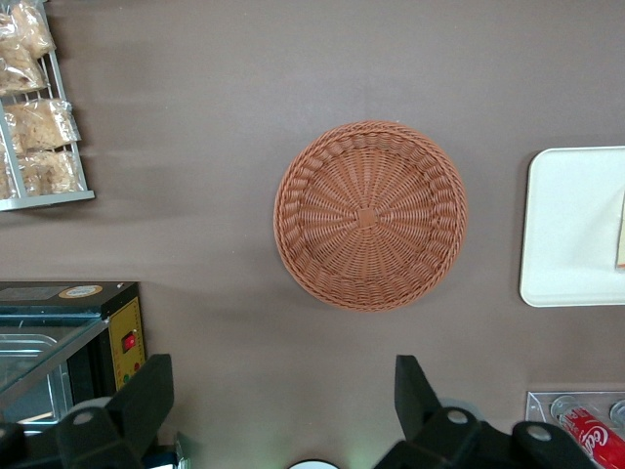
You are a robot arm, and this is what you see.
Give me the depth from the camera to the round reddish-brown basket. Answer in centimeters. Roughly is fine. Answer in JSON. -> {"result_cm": 61}
